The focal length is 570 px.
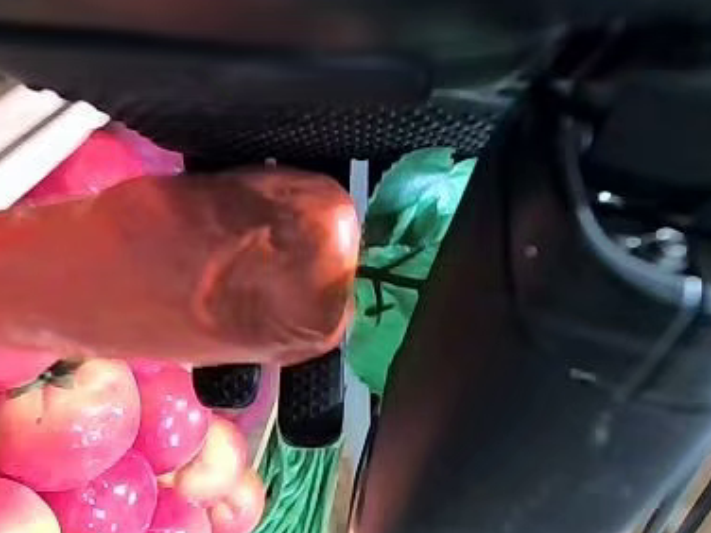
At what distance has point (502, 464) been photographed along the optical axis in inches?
2.44

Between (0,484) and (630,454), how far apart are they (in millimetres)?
264

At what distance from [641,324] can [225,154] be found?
65 mm

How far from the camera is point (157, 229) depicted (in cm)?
9.0

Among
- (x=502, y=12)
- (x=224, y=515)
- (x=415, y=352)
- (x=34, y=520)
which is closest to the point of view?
(x=502, y=12)

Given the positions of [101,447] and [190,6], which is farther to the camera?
[101,447]

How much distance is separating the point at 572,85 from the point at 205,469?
1.363 feet

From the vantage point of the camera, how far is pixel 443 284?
62 millimetres

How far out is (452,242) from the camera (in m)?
0.061

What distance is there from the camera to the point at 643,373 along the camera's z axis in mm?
52

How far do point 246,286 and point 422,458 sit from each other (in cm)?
3.7

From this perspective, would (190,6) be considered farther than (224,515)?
No

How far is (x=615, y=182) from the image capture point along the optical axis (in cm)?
5.4

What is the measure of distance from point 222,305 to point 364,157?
0.033 meters

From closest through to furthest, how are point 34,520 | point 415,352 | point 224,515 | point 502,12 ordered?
point 502,12
point 415,352
point 34,520
point 224,515

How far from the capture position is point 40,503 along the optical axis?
25.2cm

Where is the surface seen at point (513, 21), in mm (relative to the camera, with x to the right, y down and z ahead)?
(13, -19, 47)

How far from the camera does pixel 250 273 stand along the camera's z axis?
0.286ft

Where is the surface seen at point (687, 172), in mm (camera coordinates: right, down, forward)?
(29, -8, 52)

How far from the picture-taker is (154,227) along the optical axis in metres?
0.091

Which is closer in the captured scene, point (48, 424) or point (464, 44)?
point (464, 44)

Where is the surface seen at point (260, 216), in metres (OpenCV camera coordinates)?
(-0.014, -0.007, 0.089)

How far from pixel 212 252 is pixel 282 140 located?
0.020m
